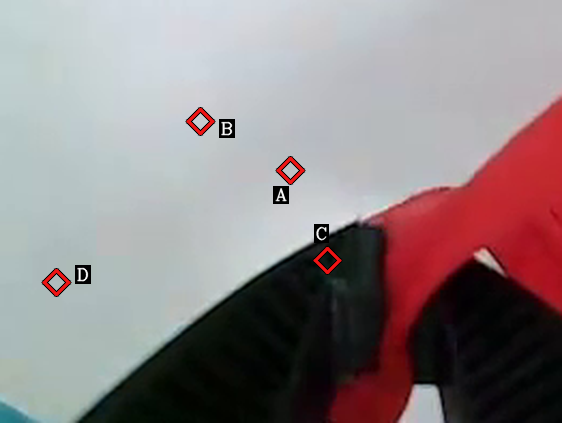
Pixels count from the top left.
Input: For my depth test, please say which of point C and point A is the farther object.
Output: Point A
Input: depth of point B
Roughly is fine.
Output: Around 28 centimetres
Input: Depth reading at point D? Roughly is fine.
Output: Around 30 centimetres
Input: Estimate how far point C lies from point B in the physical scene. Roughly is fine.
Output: Around 16 centimetres
